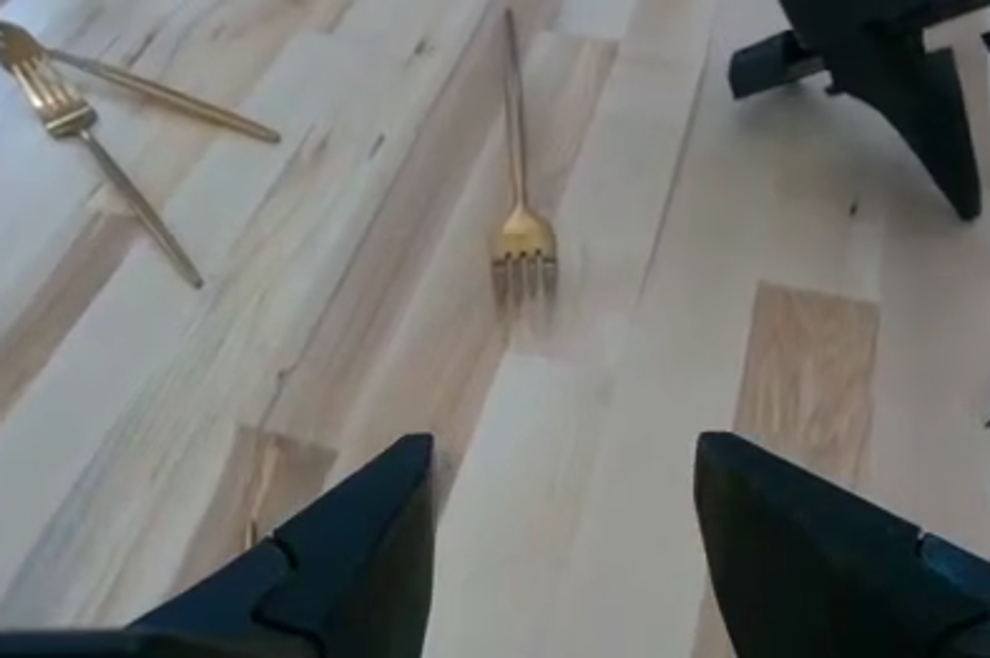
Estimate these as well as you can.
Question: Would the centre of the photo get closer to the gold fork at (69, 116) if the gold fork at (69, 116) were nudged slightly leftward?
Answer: no

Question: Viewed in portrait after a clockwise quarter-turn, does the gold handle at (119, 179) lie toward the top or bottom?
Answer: top

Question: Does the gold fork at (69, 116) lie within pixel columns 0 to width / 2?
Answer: yes

